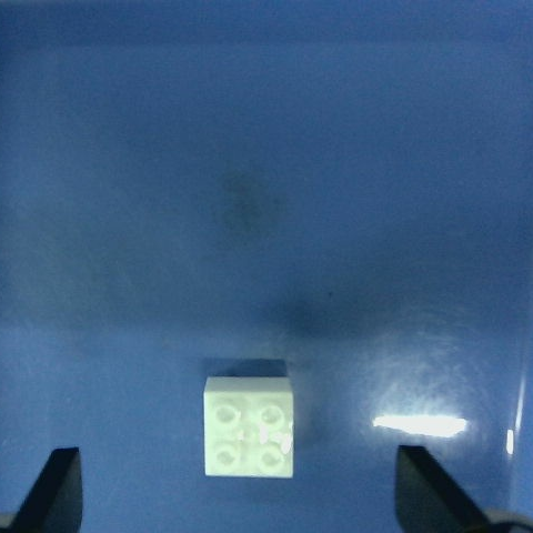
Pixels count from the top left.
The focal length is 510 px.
From the hand camera's perspective, the blue tray near <124, 202> is offset from the gripper centerline by 7.8 cm up.
To reach the blue tray near <124, 202>, the hand has to go left.
Measured from the fingertips, the white block near <248, 410> is 4.3 cm away.
